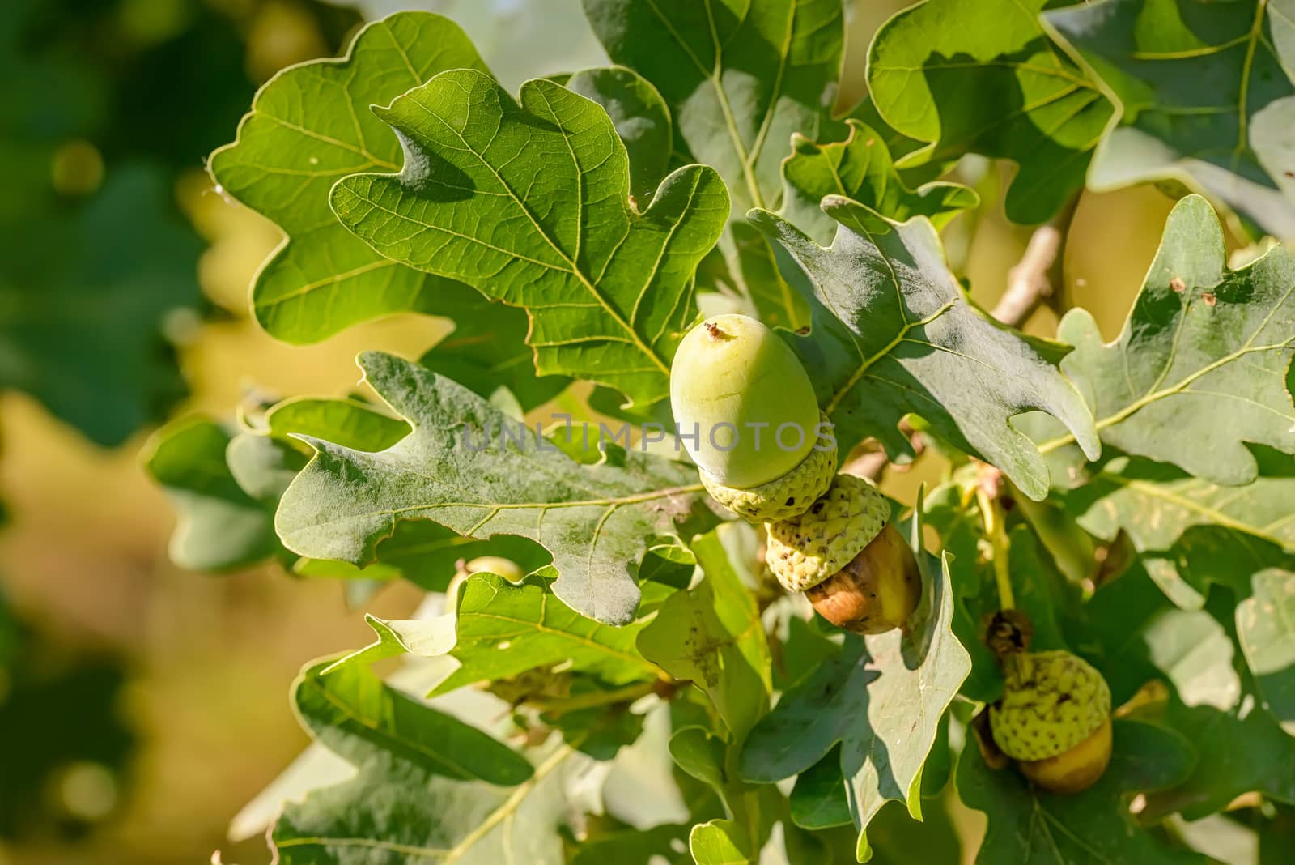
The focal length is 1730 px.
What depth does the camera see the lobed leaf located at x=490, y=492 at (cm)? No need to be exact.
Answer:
about 23 cm
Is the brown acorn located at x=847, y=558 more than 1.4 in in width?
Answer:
nope
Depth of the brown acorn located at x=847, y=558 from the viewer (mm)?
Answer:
about 227 mm
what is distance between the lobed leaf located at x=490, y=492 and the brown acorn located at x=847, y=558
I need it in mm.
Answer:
about 48 mm
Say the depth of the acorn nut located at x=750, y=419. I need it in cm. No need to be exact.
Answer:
about 21 cm
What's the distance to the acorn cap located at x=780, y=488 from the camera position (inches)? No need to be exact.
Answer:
about 9 in
